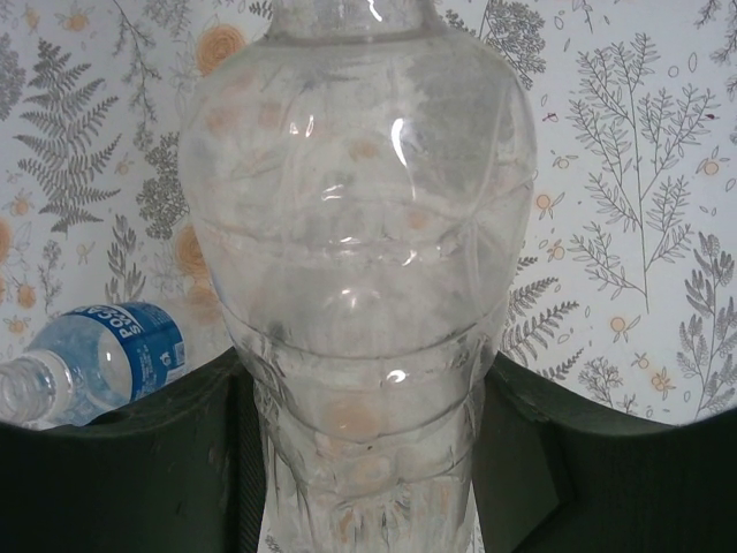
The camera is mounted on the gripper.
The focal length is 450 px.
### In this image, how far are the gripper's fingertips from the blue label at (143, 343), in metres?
Roughly 0.139 meters.

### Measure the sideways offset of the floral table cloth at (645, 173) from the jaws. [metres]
Probably 0.169 meters to the right.

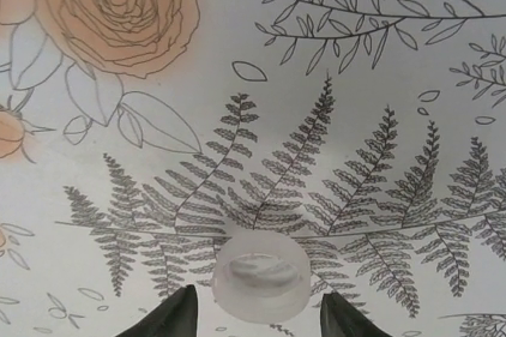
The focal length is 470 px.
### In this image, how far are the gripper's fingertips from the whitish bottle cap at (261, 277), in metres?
Roughly 0.011 meters.

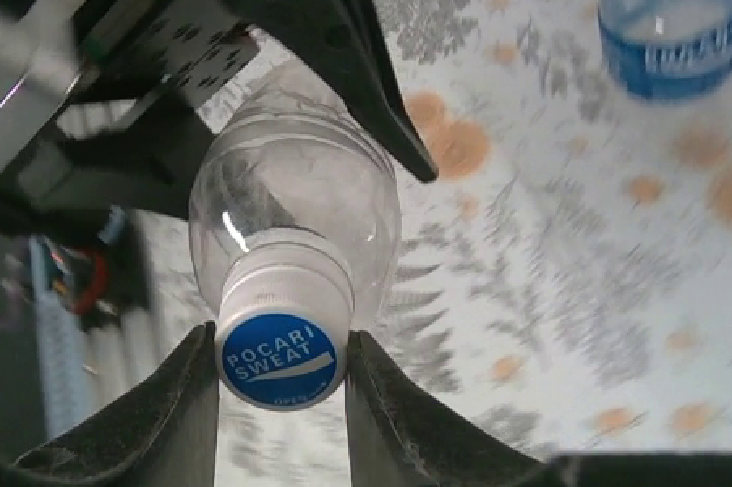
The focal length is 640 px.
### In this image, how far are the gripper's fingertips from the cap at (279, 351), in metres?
Roughly 0.025 meters.

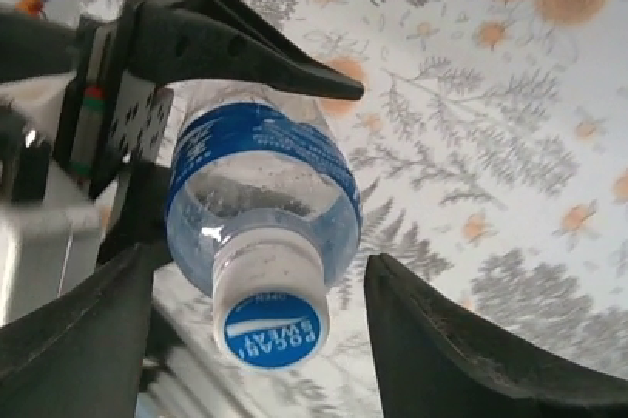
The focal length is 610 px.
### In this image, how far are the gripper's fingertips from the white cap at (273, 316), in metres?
Roughly 0.014 meters.

